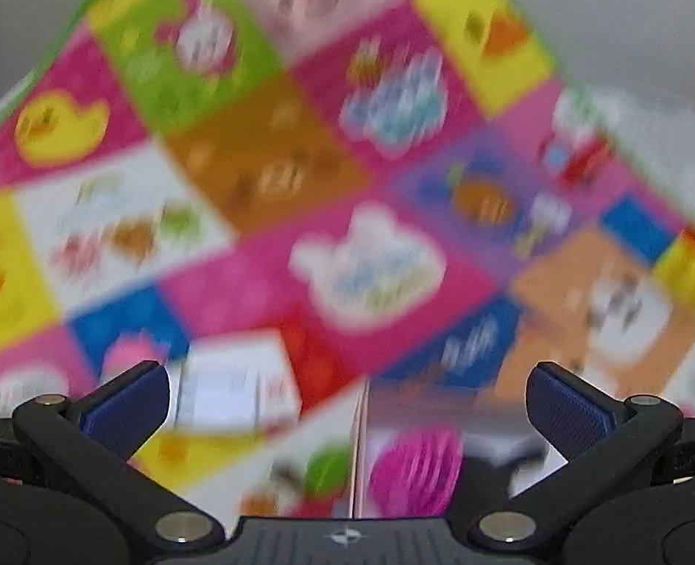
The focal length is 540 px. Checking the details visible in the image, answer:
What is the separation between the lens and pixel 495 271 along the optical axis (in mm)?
576

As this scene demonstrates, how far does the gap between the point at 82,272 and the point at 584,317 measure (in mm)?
516

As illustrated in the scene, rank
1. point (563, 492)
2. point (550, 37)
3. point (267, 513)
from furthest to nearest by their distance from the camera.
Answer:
1. point (550, 37)
2. point (267, 513)
3. point (563, 492)

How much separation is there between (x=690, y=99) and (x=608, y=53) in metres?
0.27

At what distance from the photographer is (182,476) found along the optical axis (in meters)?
0.38

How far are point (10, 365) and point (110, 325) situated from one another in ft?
0.33

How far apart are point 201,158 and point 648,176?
622mm

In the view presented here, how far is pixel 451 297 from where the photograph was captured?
54.2 cm

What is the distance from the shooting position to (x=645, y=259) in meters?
0.62

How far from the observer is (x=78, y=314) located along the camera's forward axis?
463 millimetres

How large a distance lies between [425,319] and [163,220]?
293 mm

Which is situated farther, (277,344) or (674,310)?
(674,310)

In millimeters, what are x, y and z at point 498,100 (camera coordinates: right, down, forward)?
(209, -247, 702)

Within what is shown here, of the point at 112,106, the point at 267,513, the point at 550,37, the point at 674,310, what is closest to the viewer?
the point at 267,513

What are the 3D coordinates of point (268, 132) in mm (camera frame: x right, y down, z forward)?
(-100, -187, 664)

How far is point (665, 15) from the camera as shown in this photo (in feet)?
3.27

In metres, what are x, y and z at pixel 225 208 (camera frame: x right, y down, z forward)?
(-0.135, -0.081, 0.591)

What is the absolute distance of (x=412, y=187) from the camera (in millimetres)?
656

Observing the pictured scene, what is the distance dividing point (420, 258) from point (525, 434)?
0.767ft

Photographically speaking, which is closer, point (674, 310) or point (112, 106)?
point (674, 310)

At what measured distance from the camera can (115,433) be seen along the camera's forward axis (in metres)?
0.10

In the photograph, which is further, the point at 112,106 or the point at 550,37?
the point at 550,37

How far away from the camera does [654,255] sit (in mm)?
628
